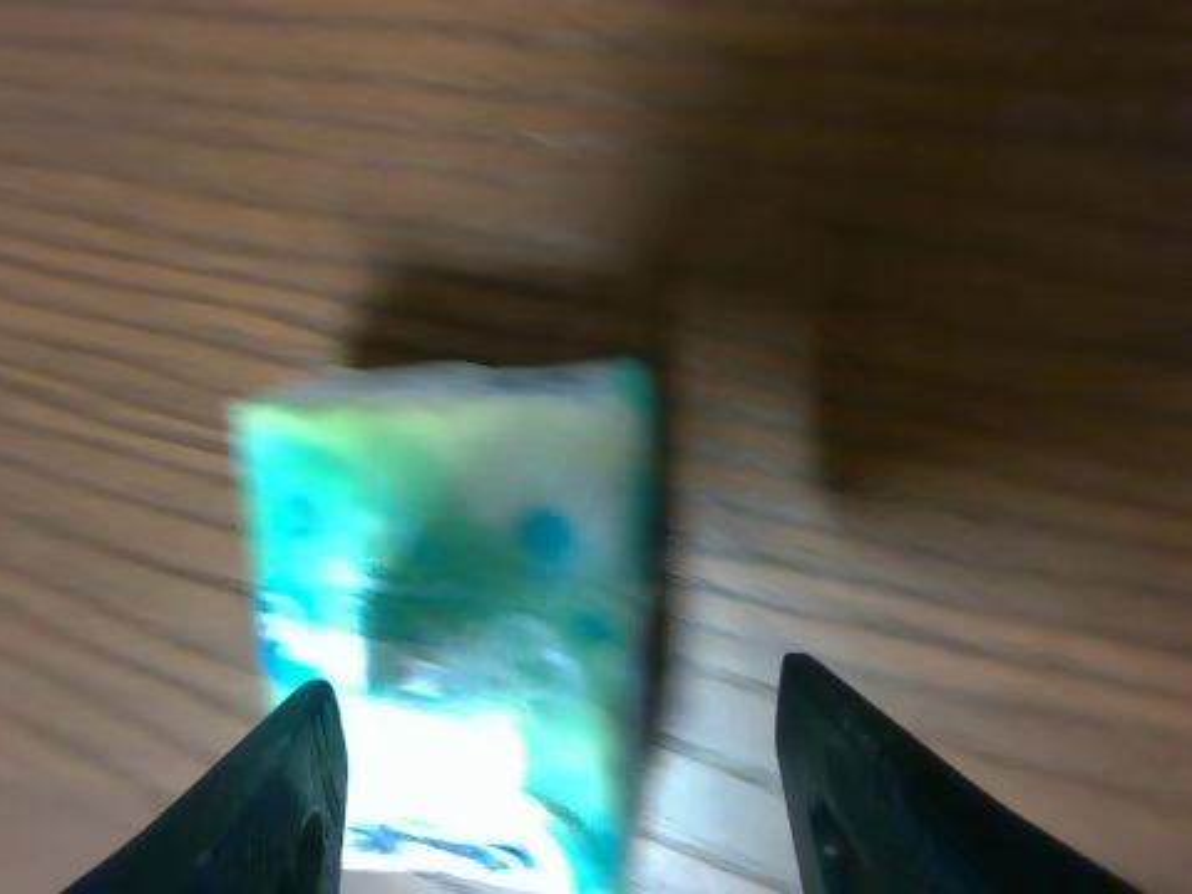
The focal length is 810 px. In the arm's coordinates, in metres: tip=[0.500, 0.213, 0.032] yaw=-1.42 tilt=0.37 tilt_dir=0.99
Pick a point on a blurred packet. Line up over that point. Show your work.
Blurred packet: at (460, 597)
Going straight down, the gripper lands at: (555, 706)
Offset right in the image ≈ -0.012 m
Offset up in the image ≈ 0.014 m
Image right, in the arm's axes = (cos(yaw), sin(yaw)) = (cos(-1.42), sin(-1.42)) = (0.150, -0.989)
Image up, in the arm's axes = (-sin(yaw), cos(yaw)) = (0.989, 0.150)
Move = offset right × image right + offset up × image up = -0.012 × (0.150, -0.989) + 0.014 × (0.989, 0.150) = (0.012, 0.014) m
Goal = tip + move = (0.500, 0.213) + (0.012, 0.014) = (0.512, 0.227) m
Distance to move = √(0.012² + 0.014²) = 0.018 m
Lined up already (within 0.02 m)? 0.018 < 0.02, so yes
